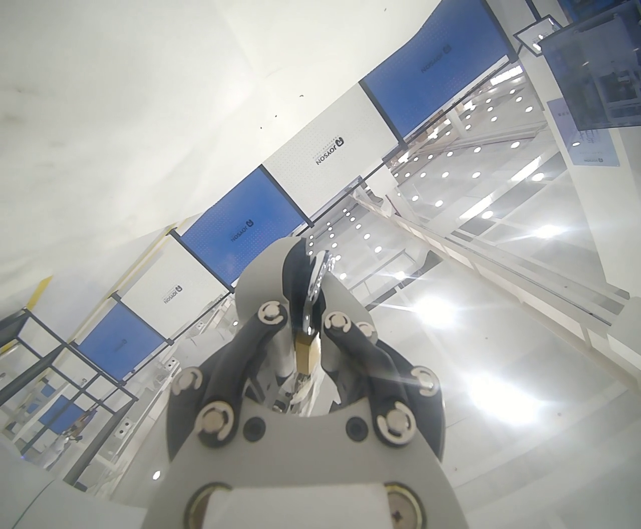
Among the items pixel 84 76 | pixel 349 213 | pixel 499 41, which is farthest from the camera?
pixel 349 213

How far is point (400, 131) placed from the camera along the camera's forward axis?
271.9cm

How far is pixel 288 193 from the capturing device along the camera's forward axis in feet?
9.887

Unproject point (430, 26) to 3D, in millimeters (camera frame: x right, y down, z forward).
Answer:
(1250, -2482, 2302)

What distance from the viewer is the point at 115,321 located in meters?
3.801

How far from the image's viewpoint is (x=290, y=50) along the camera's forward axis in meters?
0.195

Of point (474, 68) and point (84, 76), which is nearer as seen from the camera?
point (84, 76)

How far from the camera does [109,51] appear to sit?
89mm

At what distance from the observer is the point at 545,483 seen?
4.015 metres

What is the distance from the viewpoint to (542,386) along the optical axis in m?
4.779

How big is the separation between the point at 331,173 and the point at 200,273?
229.8 centimetres

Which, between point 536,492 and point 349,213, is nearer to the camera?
point 536,492

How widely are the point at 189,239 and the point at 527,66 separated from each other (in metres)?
4.567

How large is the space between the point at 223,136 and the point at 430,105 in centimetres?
320.9

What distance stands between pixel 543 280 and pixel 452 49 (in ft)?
17.534

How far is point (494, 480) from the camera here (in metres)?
4.757

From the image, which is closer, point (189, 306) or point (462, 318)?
point (189, 306)

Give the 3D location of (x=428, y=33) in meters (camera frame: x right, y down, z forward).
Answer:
(1.229, -2.420, 2.330)

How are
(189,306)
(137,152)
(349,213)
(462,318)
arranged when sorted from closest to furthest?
(137,152)
(189,306)
(462,318)
(349,213)

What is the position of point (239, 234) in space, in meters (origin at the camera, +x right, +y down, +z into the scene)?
(-0.965, -0.408, 3.224)

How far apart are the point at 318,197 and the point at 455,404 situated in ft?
22.166

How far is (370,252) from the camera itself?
923.5 cm

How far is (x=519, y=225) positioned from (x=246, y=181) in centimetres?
670.9
